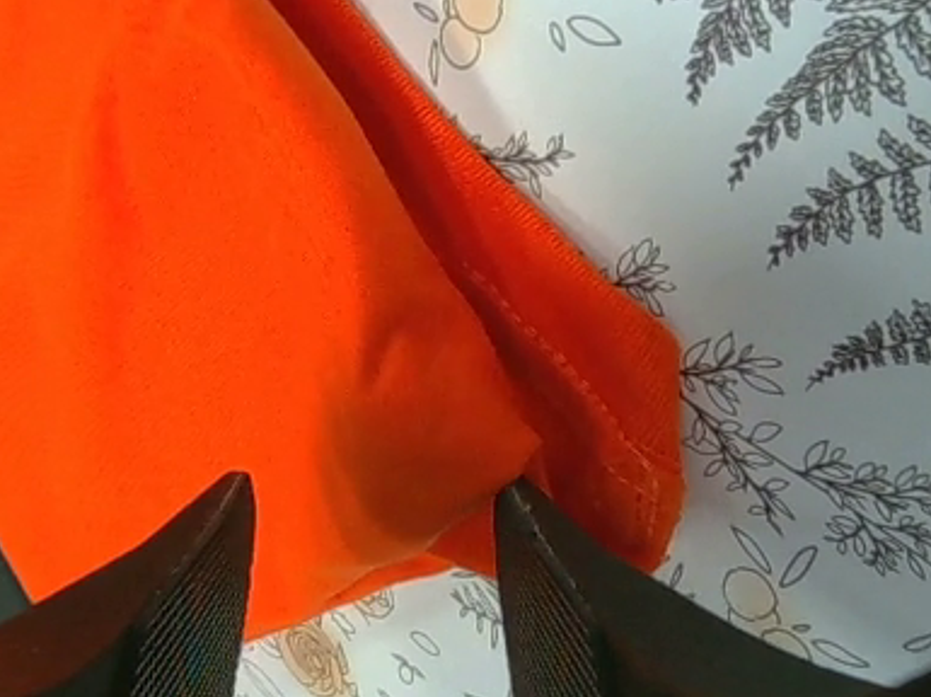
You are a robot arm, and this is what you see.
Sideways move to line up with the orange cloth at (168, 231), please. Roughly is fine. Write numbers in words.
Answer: Left forty millimetres
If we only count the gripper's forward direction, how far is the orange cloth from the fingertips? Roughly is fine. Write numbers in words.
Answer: Fifty-six millimetres
